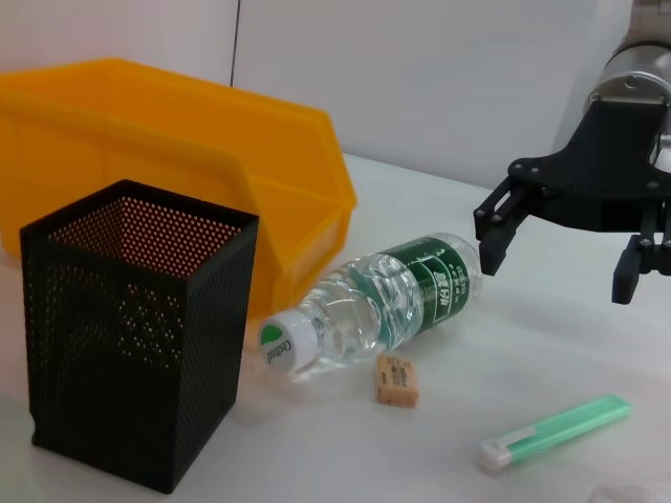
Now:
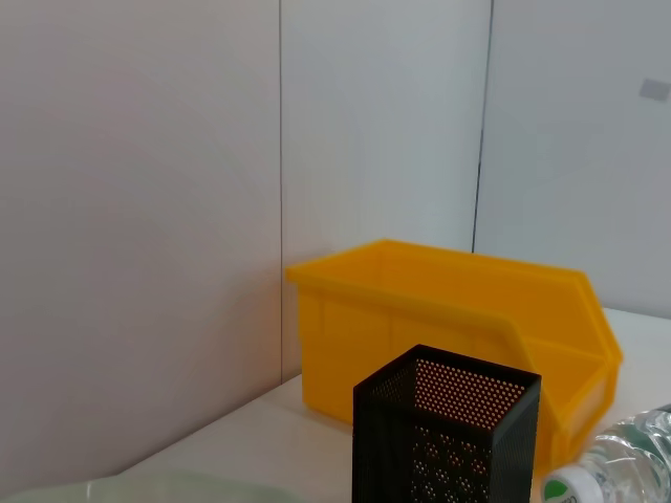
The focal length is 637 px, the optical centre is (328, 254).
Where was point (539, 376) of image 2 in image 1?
[256, 217]
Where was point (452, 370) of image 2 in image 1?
[164, 210]
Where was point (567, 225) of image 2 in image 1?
[326, 68]
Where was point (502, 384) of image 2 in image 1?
[218, 225]
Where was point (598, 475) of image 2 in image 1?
[315, 318]
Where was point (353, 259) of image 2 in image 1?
[68, 77]
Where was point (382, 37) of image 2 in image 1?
out of view
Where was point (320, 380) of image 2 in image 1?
[21, 223]
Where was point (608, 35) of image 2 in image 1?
out of view
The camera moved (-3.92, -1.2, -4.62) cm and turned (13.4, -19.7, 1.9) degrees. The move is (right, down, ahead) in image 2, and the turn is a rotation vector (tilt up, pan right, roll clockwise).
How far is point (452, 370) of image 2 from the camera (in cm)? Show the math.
Same point in image 1: (164, 210)
Lens distortion: small
Without the rotation = (164, 210) rotated by (-13.4, 19.7, -1.9) degrees = (388, 362)
Parallax in x = 388 - 452 = -64 px
Pixels from centre = 388 - 328 = 60 px
Depth = (focal length * move right - pixels from centre * move ahead) / parallax = (637 * (-3.92) - 60 * (-4.62)) / (-64) = (-2497.04 - (-277.2)) / (-64) = -2219.84 / (-64) = 34.7 cm
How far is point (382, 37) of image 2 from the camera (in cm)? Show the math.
Same point in image 1: out of view, so can't triangulate
Depth by eye ≈ 62.0 cm
